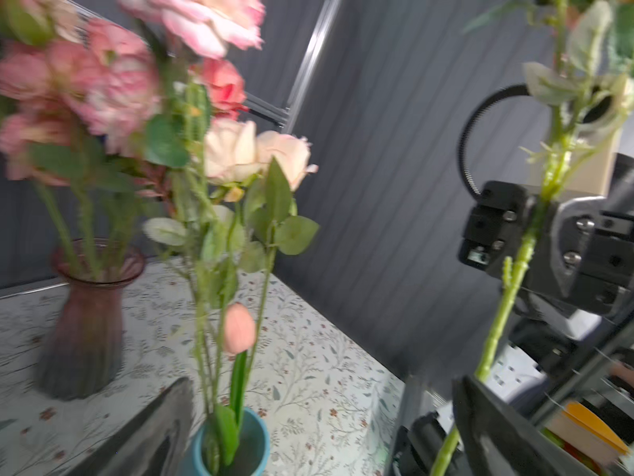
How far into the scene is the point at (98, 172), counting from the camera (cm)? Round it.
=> The point at (98, 172) sits about 26 cm away.
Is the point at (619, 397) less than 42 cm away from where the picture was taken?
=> No.
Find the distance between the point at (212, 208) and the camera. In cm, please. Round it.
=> 21 cm.
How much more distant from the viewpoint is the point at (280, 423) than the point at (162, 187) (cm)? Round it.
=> 32 cm, approximately.
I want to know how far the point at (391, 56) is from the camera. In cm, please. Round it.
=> Roughly 72 cm from the viewpoint.
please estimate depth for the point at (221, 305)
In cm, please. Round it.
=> The depth is 24 cm.
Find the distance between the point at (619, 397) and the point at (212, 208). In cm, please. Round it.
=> Best guess: 91 cm.
